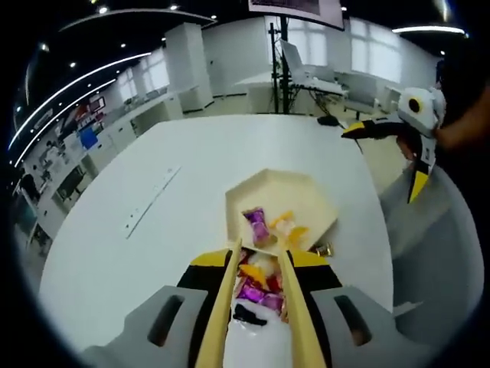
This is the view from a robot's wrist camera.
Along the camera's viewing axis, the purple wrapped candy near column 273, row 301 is 0.184 meters out.
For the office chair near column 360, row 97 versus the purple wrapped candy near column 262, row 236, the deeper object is the office chair.
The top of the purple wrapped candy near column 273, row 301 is 0.018 meters above the table.
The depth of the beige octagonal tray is 0.359 meters.
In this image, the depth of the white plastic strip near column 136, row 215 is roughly 0.345 meters.
